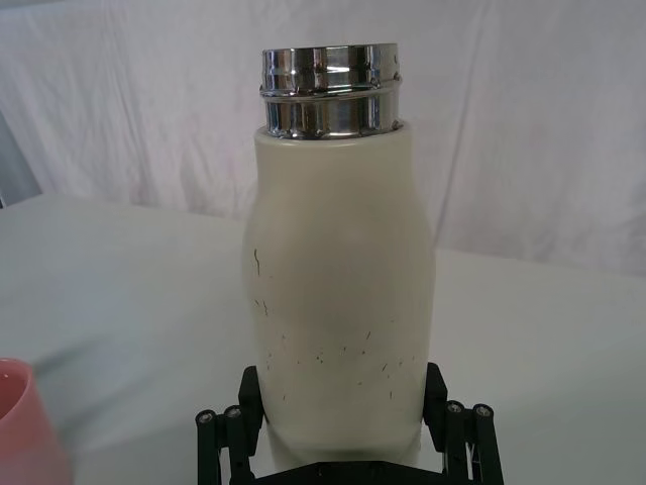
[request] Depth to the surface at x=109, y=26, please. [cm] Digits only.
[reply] 59.6
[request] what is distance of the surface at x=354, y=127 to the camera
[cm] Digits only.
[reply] 10.5
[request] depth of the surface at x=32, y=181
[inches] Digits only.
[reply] 33.4
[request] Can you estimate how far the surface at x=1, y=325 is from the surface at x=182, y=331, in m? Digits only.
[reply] 0.187
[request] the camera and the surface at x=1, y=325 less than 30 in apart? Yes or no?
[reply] yes
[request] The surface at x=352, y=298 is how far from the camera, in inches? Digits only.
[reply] 4.5
